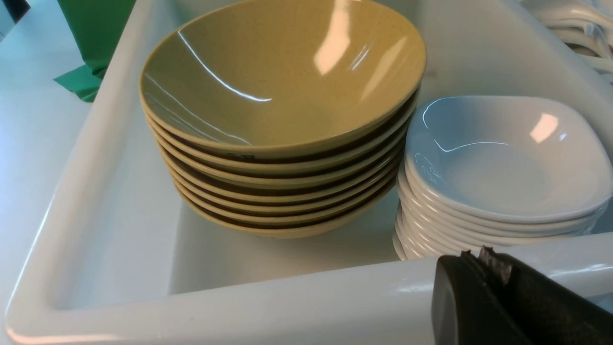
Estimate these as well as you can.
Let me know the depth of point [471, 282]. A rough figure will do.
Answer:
Roughly 10 cm from the viewpoint.
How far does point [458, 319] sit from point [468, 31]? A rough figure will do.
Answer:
48 cm
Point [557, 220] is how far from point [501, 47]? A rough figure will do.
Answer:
Looks like 24 cm.
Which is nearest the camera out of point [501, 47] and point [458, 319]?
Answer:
Point [458, 319], it seems.
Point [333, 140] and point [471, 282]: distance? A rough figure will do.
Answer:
Best guess: 18 cm.
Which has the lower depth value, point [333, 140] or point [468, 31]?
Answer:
It looks like point [333, 140] is nearer.
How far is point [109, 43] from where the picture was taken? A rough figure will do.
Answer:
70 cm from the camera.
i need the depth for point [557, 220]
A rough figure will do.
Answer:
26 cm or so.
